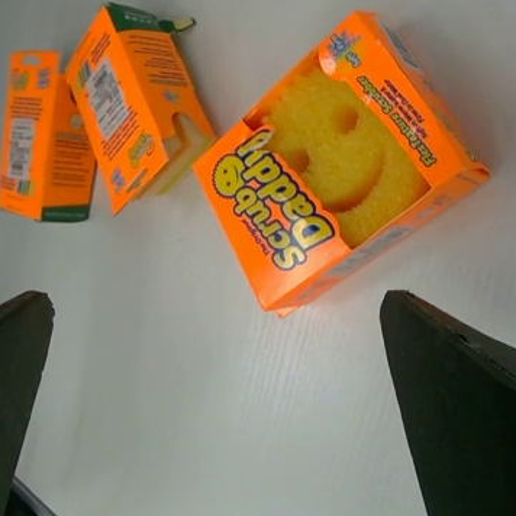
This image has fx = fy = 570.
Width-wise, the smiley-face pack comes in at 0.14 meters.
By my estimate, the smiley-face pack is 0.29 meters from the camera.
